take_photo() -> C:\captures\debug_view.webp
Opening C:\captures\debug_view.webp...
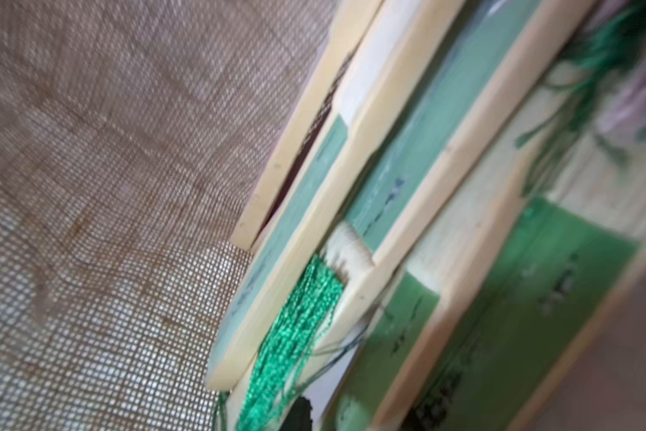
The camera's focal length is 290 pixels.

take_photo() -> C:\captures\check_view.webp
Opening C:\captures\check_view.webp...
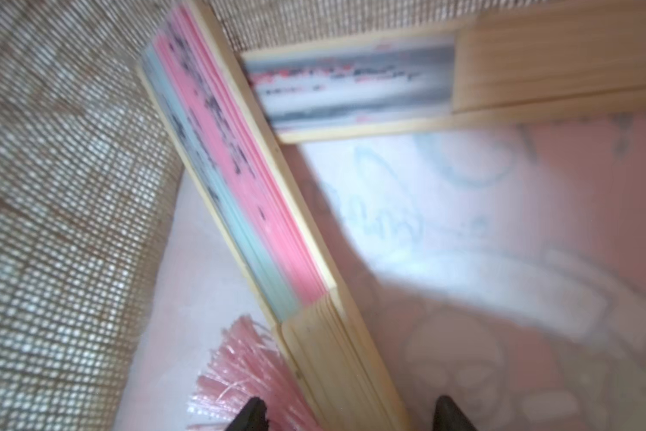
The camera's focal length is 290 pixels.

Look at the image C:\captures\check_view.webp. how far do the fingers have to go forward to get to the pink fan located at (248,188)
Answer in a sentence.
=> The gripper's remaining advance to be level with the pink fan located at (248,188) is 3.8 centimetres.
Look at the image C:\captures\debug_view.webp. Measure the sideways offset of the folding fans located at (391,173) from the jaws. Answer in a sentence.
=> The TCP must translate sideways to align with the folding fans located at (391,173), by 1.2 centimetres to the right.
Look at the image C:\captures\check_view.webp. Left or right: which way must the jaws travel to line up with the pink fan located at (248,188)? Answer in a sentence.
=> In the photo, the pink fan located at (248,188) is found to the left of the gripper.
